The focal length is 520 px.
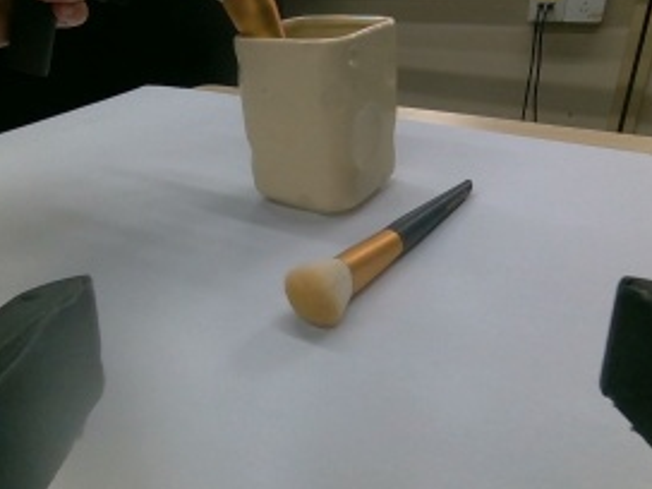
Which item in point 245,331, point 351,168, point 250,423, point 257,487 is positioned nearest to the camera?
point 257,487

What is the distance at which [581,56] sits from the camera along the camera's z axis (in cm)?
136.7

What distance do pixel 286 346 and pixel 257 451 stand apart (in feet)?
0.186

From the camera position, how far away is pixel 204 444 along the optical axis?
189mm

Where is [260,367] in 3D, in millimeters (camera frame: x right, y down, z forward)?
(-29, 53, 222)

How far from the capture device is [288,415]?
0.199 metres

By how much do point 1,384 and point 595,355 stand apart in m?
0.218

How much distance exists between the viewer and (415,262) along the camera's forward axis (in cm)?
28.6

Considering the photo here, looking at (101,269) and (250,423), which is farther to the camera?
(101,269)

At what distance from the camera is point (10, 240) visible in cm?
33.8

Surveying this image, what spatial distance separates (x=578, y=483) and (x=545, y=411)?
0.030m

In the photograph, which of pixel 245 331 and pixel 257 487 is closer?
pixel 257 487

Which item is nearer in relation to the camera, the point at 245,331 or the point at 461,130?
the point at 245,331

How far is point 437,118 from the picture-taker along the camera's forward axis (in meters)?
0.560

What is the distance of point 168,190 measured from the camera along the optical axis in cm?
39.1

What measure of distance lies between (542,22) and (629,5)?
18.9 cm

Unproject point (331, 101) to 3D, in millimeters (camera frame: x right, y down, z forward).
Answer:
(3, -80, 295)

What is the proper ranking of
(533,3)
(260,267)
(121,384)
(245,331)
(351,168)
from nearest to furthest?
1. (121,384)
2. (245,331)
3. (260,267)
4. (351,168)
5. (533,3)

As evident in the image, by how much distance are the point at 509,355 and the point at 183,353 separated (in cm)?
14.2

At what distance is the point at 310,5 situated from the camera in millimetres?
1647

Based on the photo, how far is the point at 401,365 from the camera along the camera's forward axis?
21.8cm

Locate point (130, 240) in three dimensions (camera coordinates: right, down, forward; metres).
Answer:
(-0.125, -0.002, 0.328)

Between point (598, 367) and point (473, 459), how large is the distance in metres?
0.071
